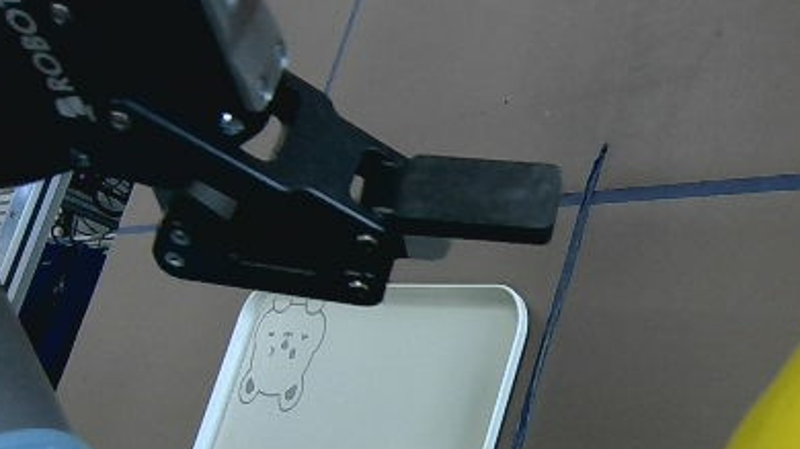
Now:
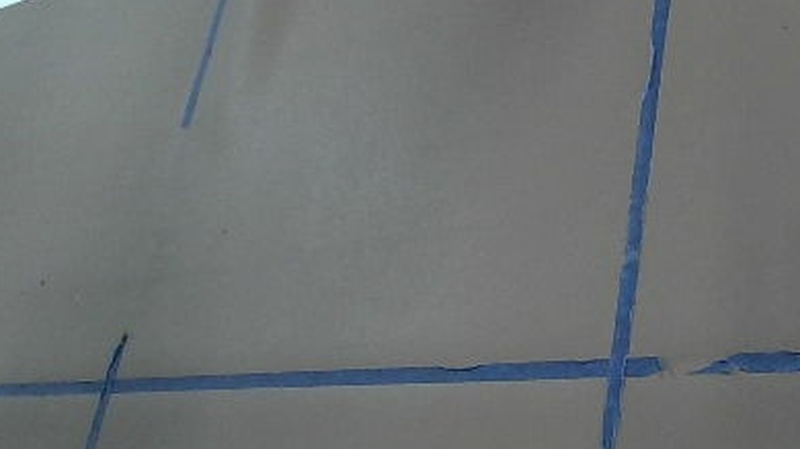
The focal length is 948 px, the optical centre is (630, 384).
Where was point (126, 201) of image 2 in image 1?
[596, 15]
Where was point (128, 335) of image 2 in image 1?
[607, 147]
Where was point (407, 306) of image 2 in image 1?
out of view
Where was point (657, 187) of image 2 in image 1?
out of view
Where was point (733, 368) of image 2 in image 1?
out of view
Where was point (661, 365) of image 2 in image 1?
out of view
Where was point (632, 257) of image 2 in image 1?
out of view
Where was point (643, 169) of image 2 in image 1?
out of view
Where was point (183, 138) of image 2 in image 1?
out of view
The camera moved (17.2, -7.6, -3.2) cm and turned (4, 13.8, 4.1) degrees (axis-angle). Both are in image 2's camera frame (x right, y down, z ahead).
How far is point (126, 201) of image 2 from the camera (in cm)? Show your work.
In image 1: (596, 15)
Lens distortion: small
With the camera's turn undone = (596, 15) rotated by (-4, -13.8, -4.1) degrees = (340, 88)
Disparity in x = 340 - 126 = 214 px
Pixels from centre = 340 - 630 = -290 px
Depth = (focal length * move right - pixels from centre * move ahead) / disparity = (948 * 17.2 - (-290) * (-3.2)) / 214 = (16305.6 - 928) / 214 = 15377.6 / 214 = 71.9 cm
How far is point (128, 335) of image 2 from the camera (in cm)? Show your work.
In image 1: (607, 147)
Lens distortion: small
With the camera's turn undone = (607, 147) rotated by (-4, -13.8, -4.1) degrees = (360, 220)
Disparity in x = 360 - 128 = 232 px
Pixels from centre = 360 - 630 = -270 px
Depth = (focal length * move right - pixels from centre * move ahead) / disparity = (948 * 17.2 - (-270) * (-3.2)) / 232 = (16305.6 - 864) / 232 = 15441.6 / 232 = 66.6 cm
